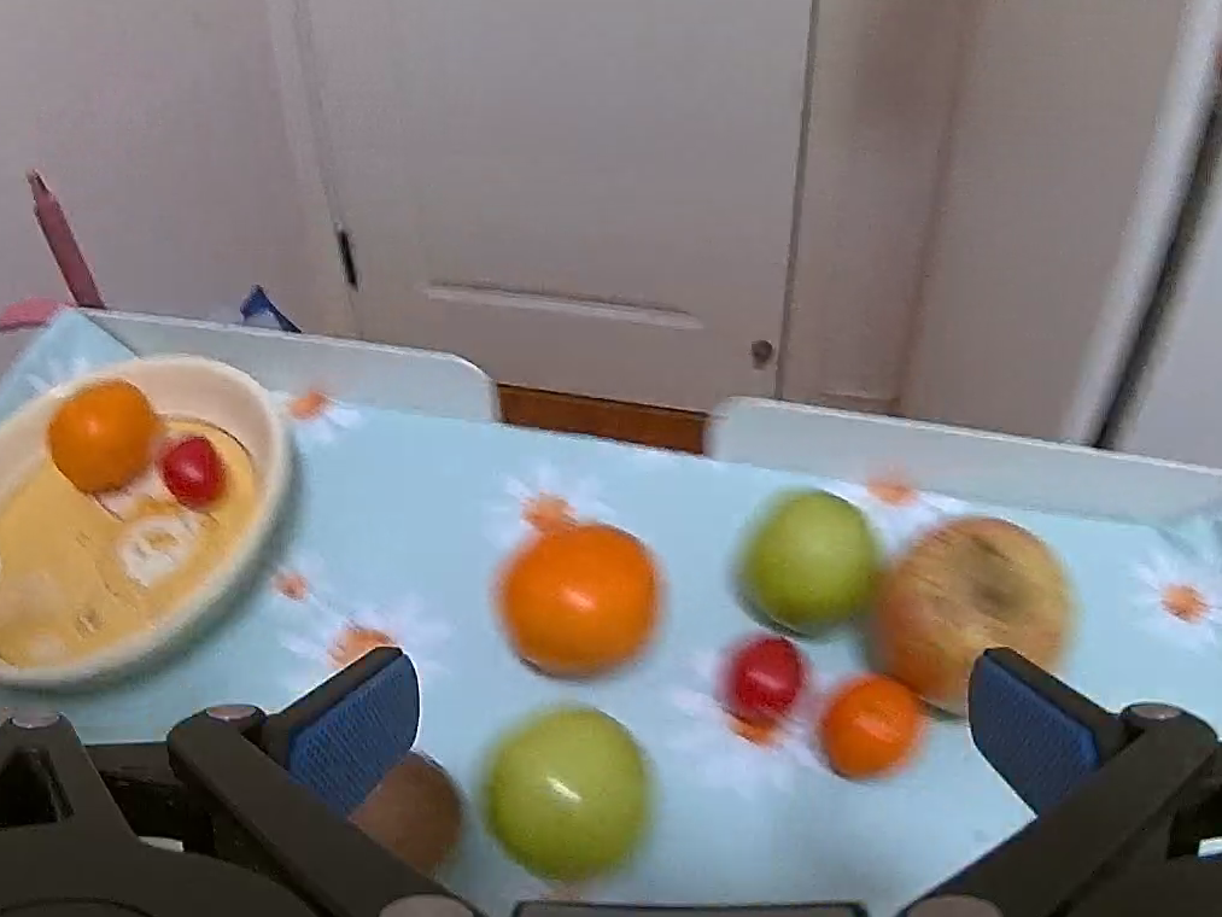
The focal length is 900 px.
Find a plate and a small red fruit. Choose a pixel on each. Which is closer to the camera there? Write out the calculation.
Plate: at (208, 392), depth ≈ 41.0 cm
Small red fruit: at (765, 675), depth ≈ 30.6 cm
Depths: 30.6 < 41.0
Closer to the camera: small red fruit
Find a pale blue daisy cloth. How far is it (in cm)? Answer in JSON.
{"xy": [1214, 615], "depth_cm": 34.6}
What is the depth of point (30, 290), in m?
0.840
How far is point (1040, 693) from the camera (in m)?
0.112
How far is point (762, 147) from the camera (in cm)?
121.2
